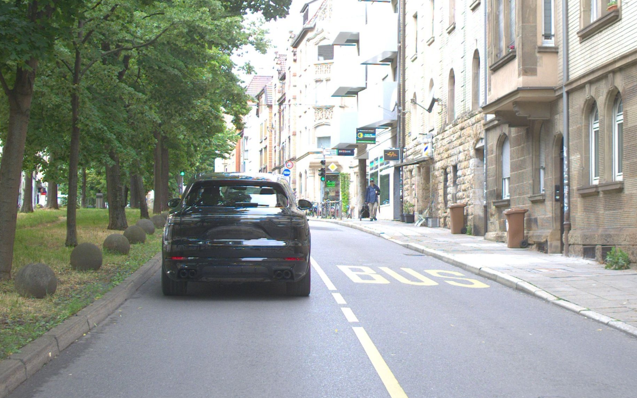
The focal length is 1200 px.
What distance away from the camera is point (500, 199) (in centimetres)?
3281

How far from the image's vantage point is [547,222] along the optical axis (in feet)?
90.8

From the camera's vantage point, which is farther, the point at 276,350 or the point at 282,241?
the point at 282,241

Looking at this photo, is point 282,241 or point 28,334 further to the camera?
point 282,241

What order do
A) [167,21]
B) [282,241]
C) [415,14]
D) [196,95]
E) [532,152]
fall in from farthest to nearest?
[415,14] > [196,95] > [532,152] > [167,21] > [282,241]

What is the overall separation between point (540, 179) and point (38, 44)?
53.3 ft

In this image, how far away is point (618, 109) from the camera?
2248cm

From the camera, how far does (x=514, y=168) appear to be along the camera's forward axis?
105 ft

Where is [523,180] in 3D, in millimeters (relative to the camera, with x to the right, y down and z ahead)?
(5165, -471, 30206)

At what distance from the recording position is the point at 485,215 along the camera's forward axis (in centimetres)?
3599

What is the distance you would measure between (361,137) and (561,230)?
119 feet

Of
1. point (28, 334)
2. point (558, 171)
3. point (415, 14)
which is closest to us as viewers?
point (28, 334)

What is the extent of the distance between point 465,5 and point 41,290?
95.4 ft

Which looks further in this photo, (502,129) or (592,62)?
(502,129)

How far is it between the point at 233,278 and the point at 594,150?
11.4 m

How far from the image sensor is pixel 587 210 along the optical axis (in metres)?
24.4

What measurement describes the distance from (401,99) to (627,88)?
2872 cm

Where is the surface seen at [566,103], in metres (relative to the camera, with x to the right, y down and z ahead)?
(5.40, -2.06, 26.05)

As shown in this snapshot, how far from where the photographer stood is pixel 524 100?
26373 mm

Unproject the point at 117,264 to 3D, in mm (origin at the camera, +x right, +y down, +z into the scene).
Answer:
(-3217, 1049, 19207)

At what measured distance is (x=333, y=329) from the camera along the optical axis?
1266 cm

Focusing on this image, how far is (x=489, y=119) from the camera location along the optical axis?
35.2 m

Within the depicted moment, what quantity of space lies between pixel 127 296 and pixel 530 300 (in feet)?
19.3
